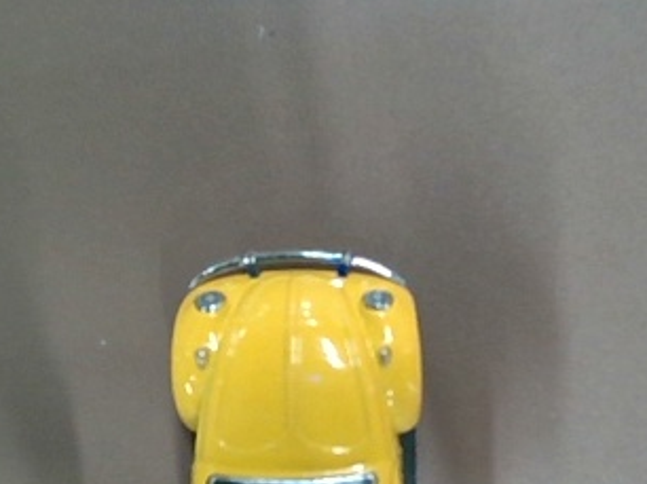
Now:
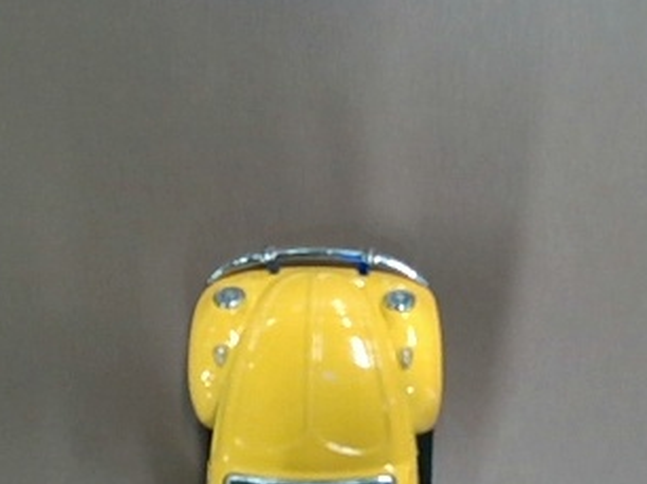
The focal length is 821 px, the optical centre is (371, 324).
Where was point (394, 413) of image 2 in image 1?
moved
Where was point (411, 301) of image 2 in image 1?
moved
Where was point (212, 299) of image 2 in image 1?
moved
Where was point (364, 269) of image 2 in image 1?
moved
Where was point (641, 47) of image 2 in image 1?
out of view
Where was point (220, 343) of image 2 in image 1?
moved
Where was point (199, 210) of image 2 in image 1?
out of view
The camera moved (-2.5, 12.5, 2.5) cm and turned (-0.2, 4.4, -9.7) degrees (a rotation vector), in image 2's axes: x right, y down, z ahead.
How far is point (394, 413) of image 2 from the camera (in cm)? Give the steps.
Same point in image 1: it moved, so can't triangulate
Depth ~ 14.2 cm
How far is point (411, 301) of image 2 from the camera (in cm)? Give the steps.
Same point in image 1: it moved, so can't triangulate
Depth ~ 14.9 cm
